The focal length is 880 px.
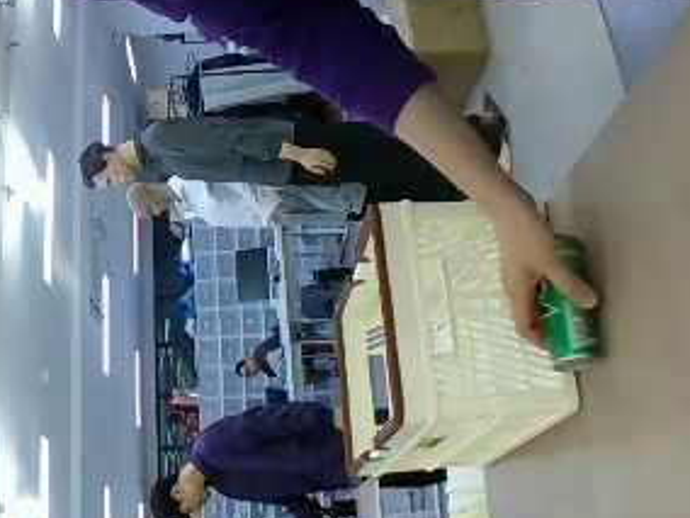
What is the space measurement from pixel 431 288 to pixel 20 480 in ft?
10.181

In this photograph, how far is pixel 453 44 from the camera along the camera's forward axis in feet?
12.727

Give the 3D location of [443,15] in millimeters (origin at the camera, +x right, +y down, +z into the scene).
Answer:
(472, -1115, 3942)

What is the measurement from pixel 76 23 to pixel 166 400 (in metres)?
2.297

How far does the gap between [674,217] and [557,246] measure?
0.182 meters

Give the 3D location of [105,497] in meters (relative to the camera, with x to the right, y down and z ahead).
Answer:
(-1.328, 1.336, 4.667)

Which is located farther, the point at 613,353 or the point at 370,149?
the point at 370,149

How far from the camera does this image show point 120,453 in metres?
5.012

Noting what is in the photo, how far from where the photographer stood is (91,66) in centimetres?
494.0

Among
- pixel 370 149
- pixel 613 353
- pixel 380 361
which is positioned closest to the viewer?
pixel 613 353

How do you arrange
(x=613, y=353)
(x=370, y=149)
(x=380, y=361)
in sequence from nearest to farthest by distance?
(x=613, y=353), (x=380, y=361), (x=370, y=149)

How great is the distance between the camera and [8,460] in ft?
11.213

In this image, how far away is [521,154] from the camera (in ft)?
11.798

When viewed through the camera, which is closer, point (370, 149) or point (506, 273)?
point (506, 273)

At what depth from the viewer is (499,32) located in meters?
3.795

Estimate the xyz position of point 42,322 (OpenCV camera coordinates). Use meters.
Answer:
(-1.425, 0.290, 3.971)

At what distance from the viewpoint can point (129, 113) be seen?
5429 mm

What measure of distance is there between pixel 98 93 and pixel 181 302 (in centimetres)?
135.7

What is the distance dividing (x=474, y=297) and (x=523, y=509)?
33.2cm

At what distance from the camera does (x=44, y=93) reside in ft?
14.098

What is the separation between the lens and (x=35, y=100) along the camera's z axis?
4140mm

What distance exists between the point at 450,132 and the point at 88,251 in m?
4.235
